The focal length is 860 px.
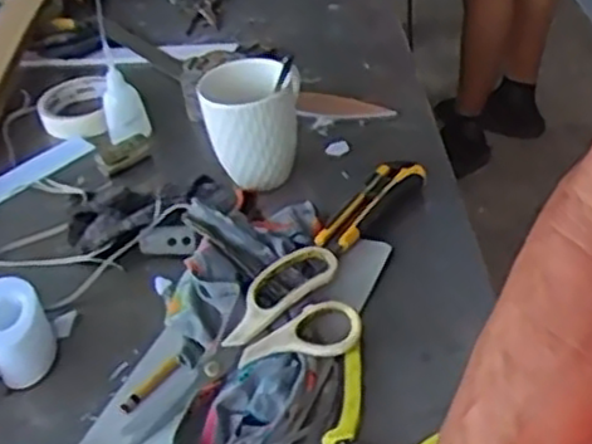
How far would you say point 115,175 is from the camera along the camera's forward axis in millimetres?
840

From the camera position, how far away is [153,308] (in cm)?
71.1

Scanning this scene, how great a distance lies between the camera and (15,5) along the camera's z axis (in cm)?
110.4

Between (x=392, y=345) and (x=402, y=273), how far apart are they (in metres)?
0.081

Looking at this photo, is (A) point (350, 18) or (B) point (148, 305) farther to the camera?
(A) point (350, 18)

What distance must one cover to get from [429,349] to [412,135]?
0.985ft

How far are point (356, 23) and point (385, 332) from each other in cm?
57.9

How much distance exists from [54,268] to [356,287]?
264mm

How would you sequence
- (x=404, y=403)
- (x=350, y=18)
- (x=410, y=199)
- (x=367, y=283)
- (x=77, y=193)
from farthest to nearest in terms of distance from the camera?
(x=350, y=18) → (x=77, y=193) → (x=410, y=199) → (x=367, y=283) → (x=404, y=403)

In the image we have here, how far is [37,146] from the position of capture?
899 mm

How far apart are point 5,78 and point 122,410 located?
1.700 ft

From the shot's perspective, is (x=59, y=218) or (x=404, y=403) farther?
(x=59, y=218)

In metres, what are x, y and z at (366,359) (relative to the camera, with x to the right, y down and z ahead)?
(0.051, 0.098, 0.616)

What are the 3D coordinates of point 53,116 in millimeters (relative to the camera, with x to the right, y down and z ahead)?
(-255, -112, 928)

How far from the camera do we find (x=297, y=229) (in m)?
0.723

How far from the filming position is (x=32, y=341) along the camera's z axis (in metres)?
0.629

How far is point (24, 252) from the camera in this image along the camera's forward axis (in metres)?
0.769

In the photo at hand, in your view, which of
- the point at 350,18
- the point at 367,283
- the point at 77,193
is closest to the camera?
the point at 367,283

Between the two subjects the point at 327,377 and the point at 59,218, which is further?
the point at 59,218

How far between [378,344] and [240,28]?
579 mm

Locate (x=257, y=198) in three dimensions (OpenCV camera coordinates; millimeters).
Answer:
(-34, -21, 769)

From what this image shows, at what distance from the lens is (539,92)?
215.9 centimetres

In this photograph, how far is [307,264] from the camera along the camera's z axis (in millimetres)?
666
